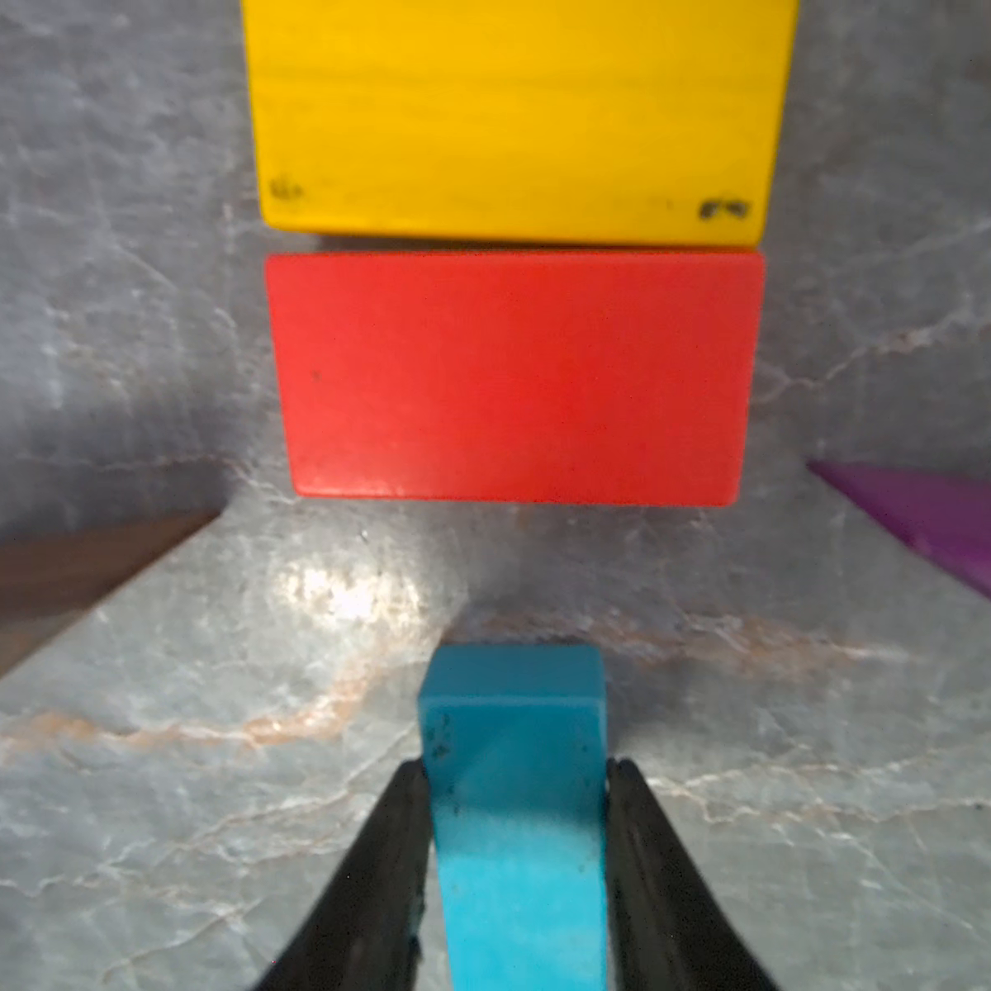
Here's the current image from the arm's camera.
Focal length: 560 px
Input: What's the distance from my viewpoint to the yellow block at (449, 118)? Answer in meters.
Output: Around 0.064 meters.
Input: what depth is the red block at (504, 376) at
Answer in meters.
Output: Around 0.070 meters.
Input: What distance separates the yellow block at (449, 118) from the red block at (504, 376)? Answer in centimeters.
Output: Around 2.8 centimeters.
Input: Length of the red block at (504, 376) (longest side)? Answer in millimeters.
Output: Around 60 millimeters.
